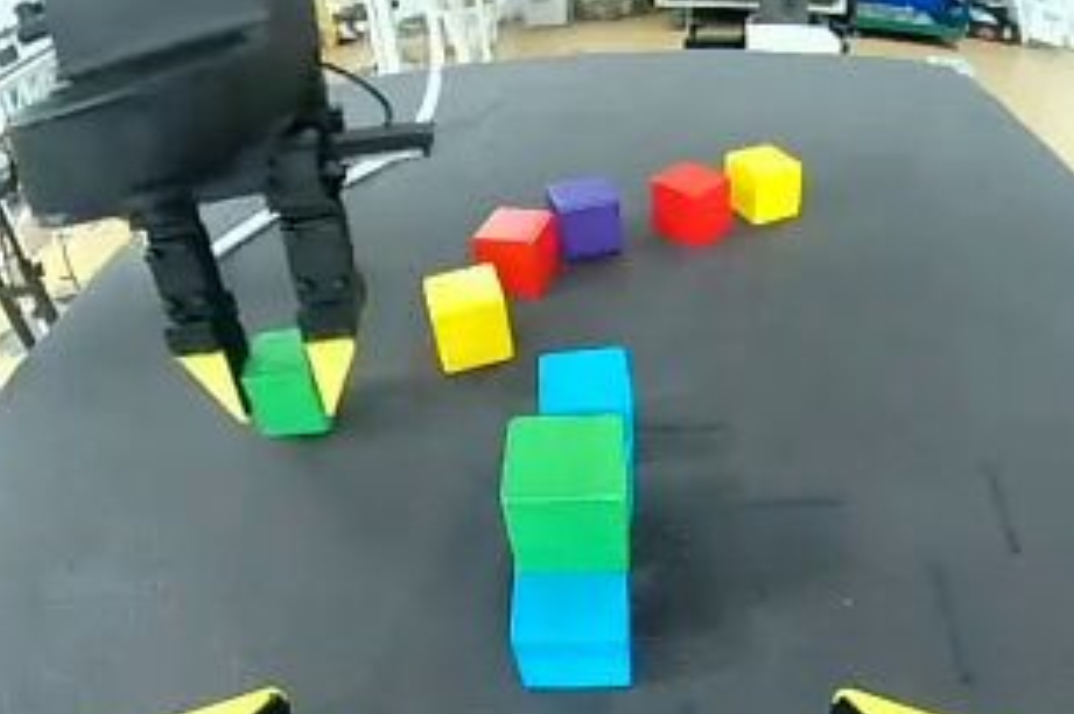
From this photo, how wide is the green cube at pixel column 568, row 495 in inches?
Probably around 1.2 inches.
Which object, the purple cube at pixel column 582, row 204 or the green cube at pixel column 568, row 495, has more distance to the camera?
That would be the purple cube.
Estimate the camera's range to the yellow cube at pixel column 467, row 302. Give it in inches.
11.3 inches.
